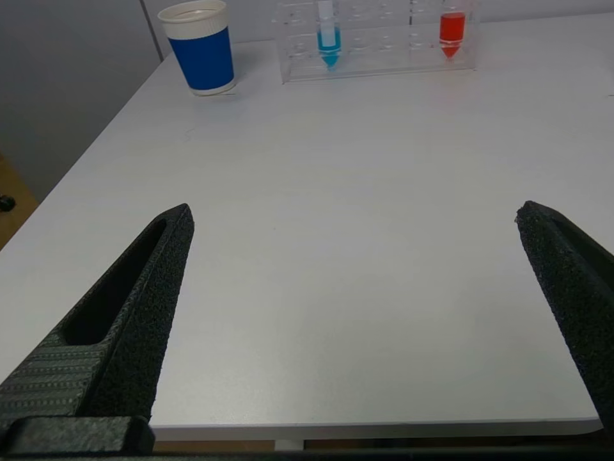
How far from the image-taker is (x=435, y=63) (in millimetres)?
497

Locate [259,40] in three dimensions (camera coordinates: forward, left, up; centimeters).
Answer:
(65.8, 7.4, 30.4)

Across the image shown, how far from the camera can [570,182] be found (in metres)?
0.313

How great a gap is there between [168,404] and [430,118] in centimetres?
34.2

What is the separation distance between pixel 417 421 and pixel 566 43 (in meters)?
0.531

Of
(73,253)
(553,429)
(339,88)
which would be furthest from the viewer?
(339,88)

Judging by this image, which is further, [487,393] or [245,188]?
[245,188]

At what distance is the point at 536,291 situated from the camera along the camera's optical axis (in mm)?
244

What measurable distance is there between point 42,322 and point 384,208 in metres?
0.251

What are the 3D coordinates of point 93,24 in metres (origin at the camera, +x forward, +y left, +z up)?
(0.724, 0.369, 0.356)

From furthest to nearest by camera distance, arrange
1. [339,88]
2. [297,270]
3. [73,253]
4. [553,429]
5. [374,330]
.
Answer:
[339,88] > [73,253] > [297,270] > [374,330] > [553,429]

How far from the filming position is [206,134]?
0.442 meters

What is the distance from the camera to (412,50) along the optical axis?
1.634 feet

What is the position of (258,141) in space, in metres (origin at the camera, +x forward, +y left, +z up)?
(0.419, 0.049, 0.090)

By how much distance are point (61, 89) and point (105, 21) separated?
18.9cm

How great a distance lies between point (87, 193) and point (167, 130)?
116mm

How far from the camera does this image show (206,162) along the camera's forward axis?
1.316 feet

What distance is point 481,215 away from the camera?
0.981ft

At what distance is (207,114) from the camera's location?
47.8 cm

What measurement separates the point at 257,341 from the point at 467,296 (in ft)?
0.427

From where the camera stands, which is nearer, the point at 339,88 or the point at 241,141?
the point at 241,141

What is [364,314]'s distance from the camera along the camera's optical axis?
0.821 feet
